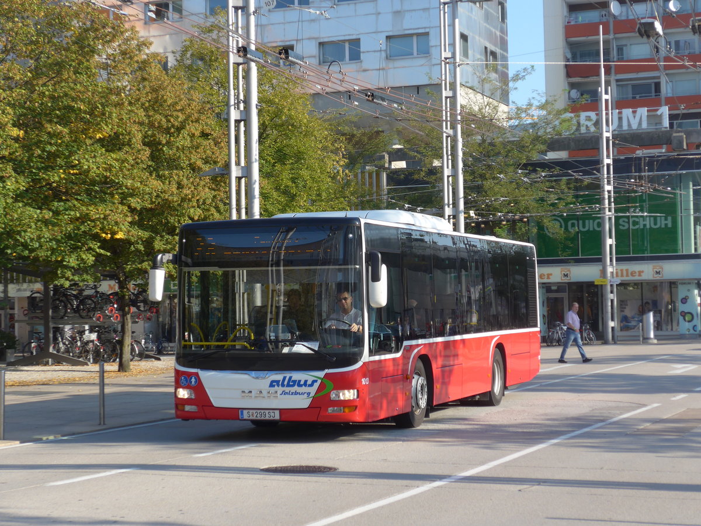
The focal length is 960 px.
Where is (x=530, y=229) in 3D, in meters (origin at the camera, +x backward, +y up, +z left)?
(-48.56, 1.69, -9.04)

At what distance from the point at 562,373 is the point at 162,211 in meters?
11.5

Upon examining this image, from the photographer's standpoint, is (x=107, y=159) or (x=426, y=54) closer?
(x=107, y=159)

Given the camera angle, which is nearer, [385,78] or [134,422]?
[134,422]

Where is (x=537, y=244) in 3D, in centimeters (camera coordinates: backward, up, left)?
(-5000, 95, -970)

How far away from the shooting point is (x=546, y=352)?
37156 millimetres

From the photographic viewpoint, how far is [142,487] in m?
9.02

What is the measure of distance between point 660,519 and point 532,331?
1220cm

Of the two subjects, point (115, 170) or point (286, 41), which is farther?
point (286, 41)

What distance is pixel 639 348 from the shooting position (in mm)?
37594

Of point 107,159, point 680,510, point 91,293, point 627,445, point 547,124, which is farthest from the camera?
point 547,124

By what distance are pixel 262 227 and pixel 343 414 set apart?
2.62 m

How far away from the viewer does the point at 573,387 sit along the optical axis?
66.6 feet

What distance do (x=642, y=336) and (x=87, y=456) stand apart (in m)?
36.4

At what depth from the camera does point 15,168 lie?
2061 centimetres

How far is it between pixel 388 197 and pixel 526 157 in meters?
7.15

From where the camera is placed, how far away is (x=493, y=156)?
45719 millimetres

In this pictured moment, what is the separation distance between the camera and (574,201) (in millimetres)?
47250

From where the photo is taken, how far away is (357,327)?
39.5 feet

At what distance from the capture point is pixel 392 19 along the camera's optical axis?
58281 mm

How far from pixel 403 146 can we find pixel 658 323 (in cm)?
1639

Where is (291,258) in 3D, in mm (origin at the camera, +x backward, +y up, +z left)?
(-12203, 55, 742)

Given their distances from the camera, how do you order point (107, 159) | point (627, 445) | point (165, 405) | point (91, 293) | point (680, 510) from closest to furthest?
1. point (680, 510)
2. point (627, 445)
3. point (165, 405)
4. point (107, 159)
5. point (91, 293)
